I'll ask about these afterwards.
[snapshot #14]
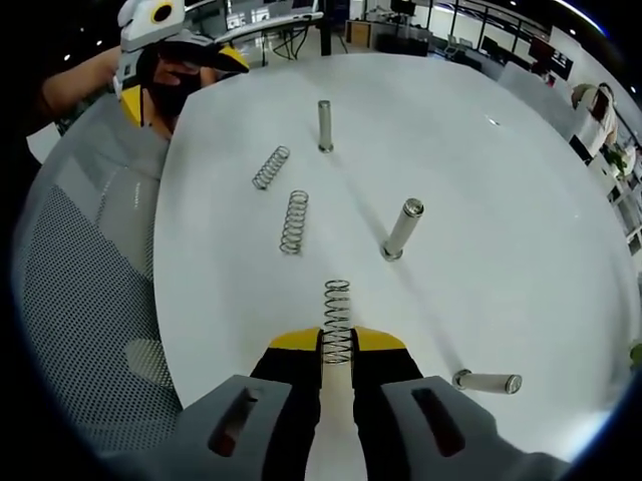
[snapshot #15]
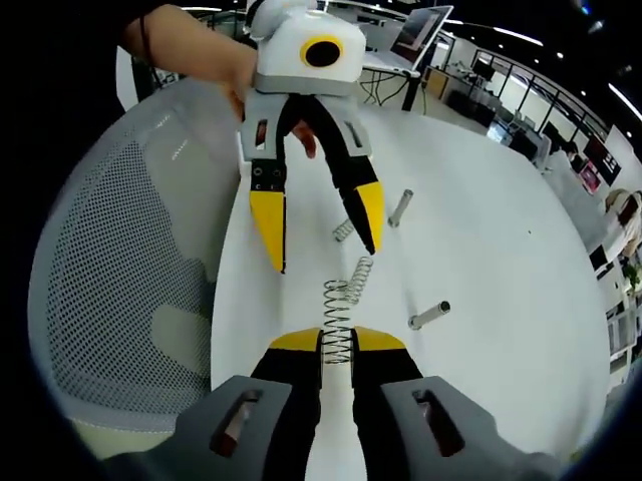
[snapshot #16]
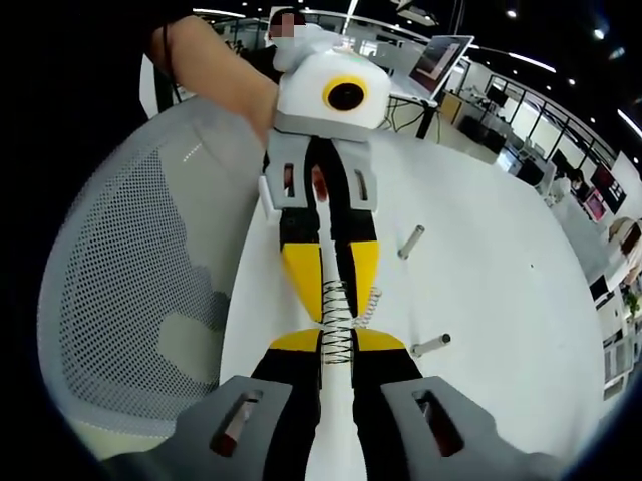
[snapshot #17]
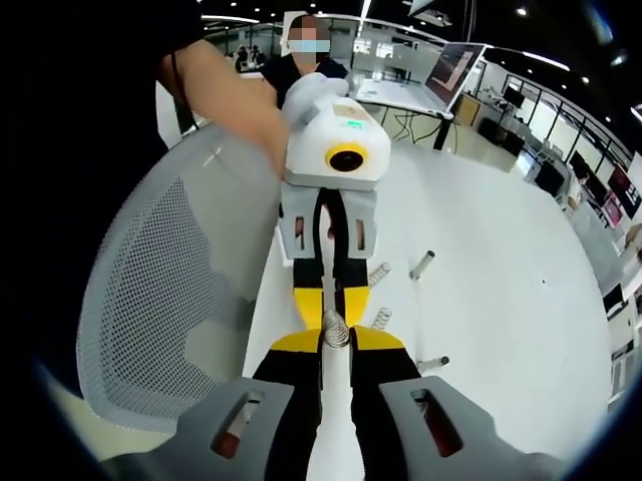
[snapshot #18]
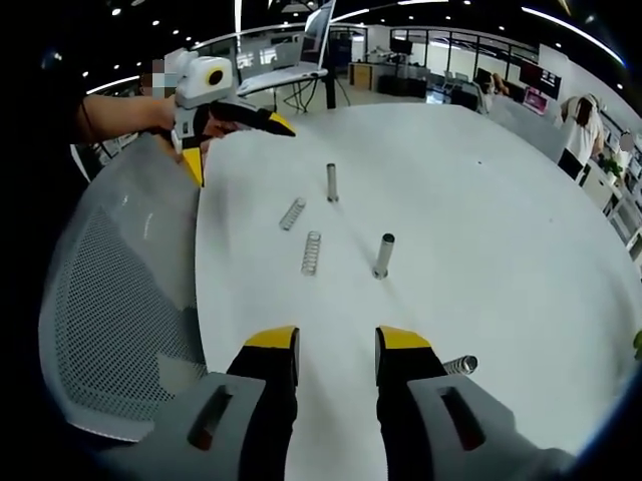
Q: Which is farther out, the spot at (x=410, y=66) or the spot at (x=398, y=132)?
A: the spot at (x=410, y=66)
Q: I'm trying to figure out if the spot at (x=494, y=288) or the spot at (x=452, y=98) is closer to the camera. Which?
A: the spot at (x=494, y=288)
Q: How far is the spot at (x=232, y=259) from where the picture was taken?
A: 9.6 inches
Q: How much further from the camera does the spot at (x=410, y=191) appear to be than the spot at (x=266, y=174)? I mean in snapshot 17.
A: 2.5 inches
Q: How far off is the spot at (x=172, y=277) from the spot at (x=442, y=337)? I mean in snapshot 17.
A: 13.1 inches
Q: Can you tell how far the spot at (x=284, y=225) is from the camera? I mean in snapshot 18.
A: 10.6 inches
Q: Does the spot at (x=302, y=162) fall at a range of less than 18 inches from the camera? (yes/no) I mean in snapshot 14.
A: yes
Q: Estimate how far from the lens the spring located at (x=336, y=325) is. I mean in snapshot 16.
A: 4.7 inches
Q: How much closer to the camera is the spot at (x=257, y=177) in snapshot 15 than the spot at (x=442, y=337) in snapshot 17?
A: 4.4 inches
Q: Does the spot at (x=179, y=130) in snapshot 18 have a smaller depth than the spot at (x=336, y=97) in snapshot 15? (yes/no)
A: no
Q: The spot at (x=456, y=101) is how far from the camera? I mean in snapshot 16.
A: 141.1 inches
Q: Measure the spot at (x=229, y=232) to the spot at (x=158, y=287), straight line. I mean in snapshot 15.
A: 4.3 inches
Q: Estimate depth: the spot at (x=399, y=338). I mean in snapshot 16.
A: 8.2 inches
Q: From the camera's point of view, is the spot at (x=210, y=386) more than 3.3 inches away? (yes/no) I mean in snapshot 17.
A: yes
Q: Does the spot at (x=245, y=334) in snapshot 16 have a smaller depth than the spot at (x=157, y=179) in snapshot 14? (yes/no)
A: yes
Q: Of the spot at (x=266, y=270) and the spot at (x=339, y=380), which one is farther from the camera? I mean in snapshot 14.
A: the spot at (x=266, y=270)
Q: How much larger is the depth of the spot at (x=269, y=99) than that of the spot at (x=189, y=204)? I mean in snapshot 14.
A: 4.5 inches
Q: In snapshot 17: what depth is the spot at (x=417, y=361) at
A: 8.4 inches
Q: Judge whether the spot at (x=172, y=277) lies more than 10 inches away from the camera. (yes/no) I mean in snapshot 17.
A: no
